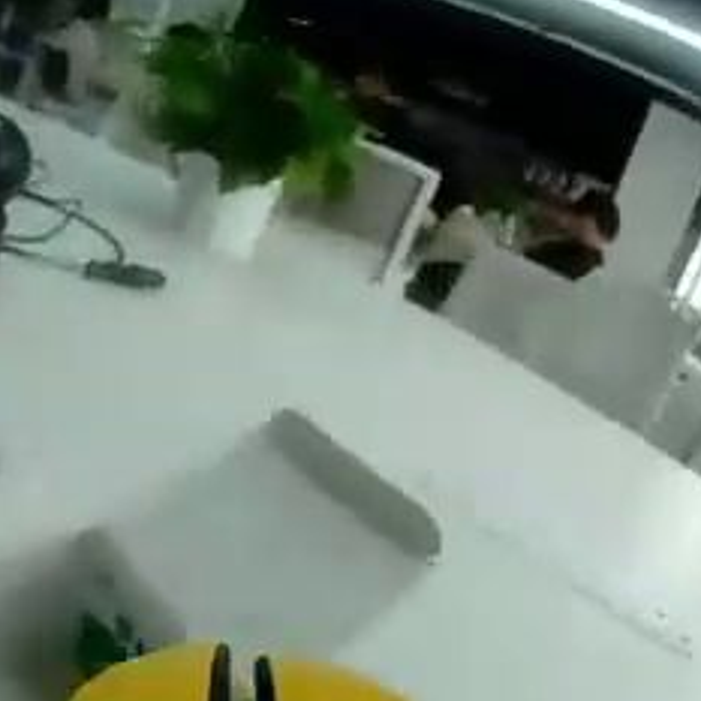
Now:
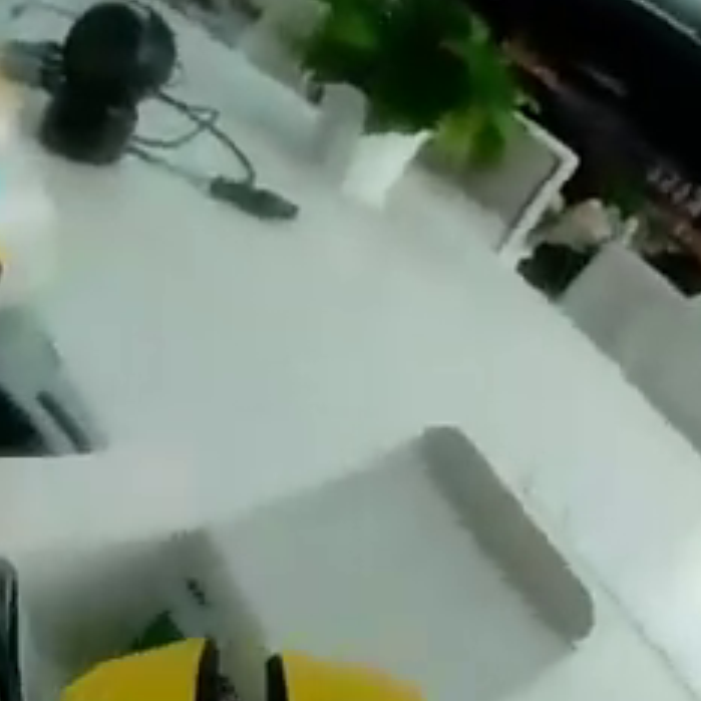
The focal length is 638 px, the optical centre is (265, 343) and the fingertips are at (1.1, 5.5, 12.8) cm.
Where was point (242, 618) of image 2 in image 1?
[149, 600]
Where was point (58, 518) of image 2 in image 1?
out of view
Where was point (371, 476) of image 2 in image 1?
[231, 468]
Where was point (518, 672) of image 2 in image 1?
[384, 596]
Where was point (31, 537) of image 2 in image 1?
out of view
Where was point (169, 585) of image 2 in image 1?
[80, 576]
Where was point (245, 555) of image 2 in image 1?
[142, 547]
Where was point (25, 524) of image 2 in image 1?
out of view
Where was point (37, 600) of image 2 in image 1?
out of view
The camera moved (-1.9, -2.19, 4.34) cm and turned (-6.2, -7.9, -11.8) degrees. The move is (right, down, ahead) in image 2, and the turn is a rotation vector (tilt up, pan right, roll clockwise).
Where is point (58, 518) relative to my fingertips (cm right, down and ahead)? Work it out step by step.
In image 1: out of view, so can't triangulate
Estimated depth ≈ 14.3 cm
Right of the camera ≈ -5.0 cm
Down from the camera ≈ 4.2 cm
Offset = (right, down, depth) - fingertips = (-5.0, 4.2, 14.3) - (1.1, 5.5, 12.8) = (-6.1, -1.3, 1.5) cm
Is that point where the fingertips would close? no
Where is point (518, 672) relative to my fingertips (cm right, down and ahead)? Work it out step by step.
In image 1: (384, 596)
Lens distortion: too large to triangulate
Estimated depth ≈ 14.5 cm
Right of the camera ≈ 6.8 cm
Down from the camera ≈ 8.8 cm
Offset = (right, down, depth) - fingertips = (6.8, 8.8, 14.5) - (1.1, 5.5, 12.8) = (5.7, 3.3, 1.7) cm
Is that point where the fingertips would close? no
